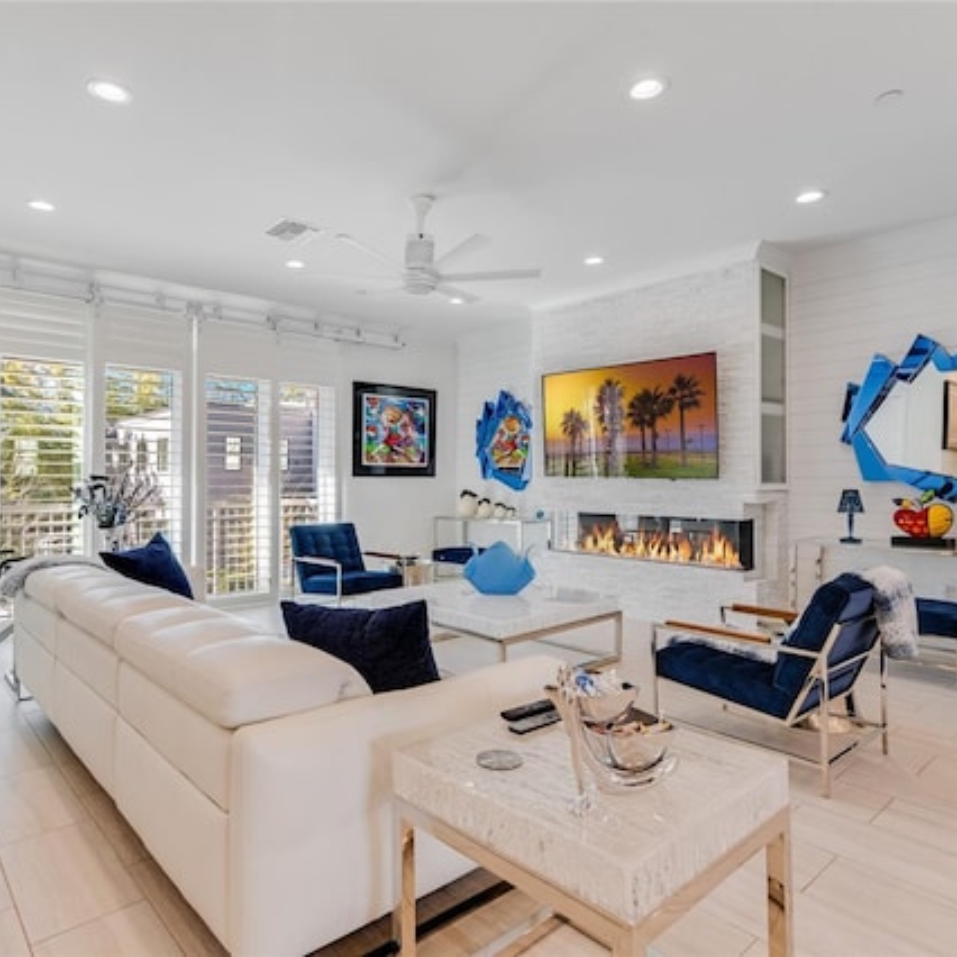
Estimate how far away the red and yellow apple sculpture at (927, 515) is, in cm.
428.9
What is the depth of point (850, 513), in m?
4.64
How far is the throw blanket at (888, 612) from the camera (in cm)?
285.9
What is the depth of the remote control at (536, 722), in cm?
171.3
